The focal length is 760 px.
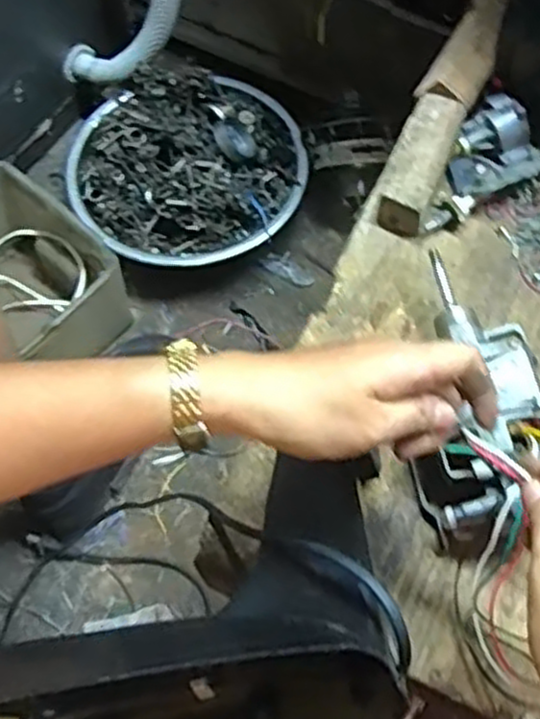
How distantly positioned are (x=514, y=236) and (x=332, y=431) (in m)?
0.330

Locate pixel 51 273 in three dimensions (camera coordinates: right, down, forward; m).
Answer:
(-0.275, -0.118, 0.969)

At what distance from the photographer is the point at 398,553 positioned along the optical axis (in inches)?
20.57

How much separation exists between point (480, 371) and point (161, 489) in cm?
55.6

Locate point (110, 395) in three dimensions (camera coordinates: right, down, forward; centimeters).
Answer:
(-7.2, 1.3, 35.7)

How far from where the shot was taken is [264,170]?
936 millimetres

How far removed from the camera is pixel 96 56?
3.238ft

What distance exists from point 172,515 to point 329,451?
0.519m

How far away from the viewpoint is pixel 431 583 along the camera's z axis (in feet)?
1.689

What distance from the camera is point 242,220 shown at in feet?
3.006

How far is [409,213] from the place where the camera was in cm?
60.3

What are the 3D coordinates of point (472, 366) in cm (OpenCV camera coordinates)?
(10.5, 0.0, 39.0)

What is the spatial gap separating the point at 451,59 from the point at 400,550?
1.373 feet

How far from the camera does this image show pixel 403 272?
60.3 centimetres

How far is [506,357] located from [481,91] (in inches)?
11.23

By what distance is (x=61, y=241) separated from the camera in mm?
913

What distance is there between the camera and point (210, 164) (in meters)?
0.905
